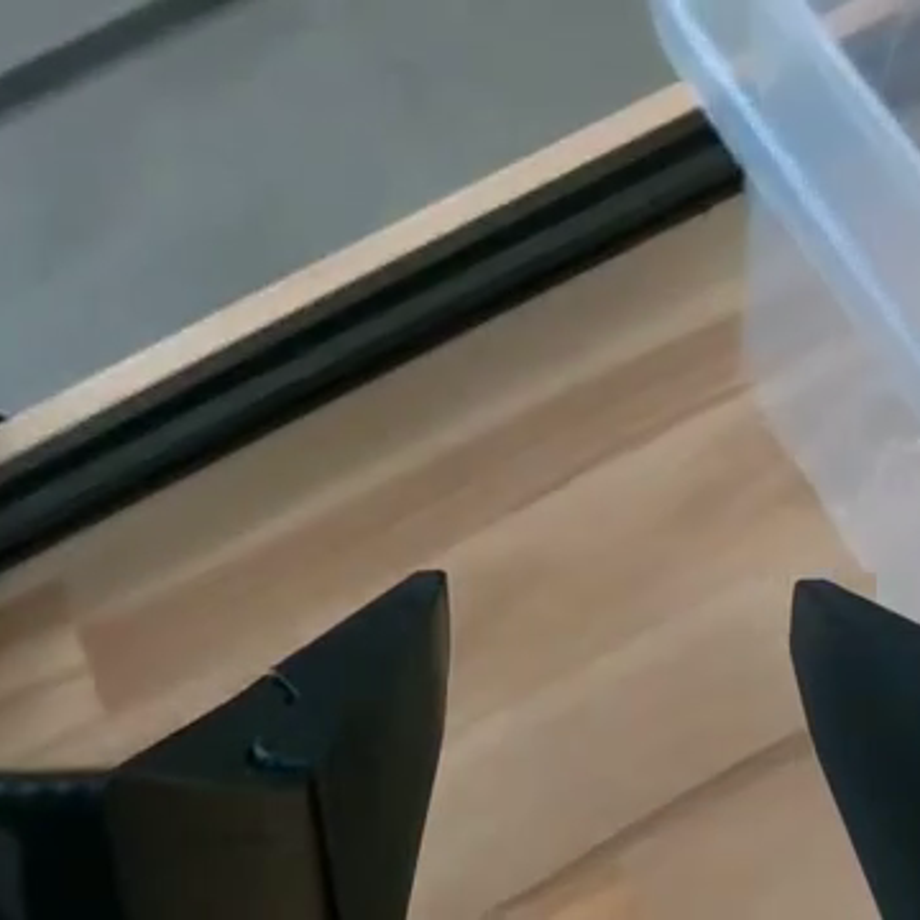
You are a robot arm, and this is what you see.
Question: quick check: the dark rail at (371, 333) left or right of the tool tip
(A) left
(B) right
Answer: A

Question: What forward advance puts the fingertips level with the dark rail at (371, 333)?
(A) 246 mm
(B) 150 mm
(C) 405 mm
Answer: B

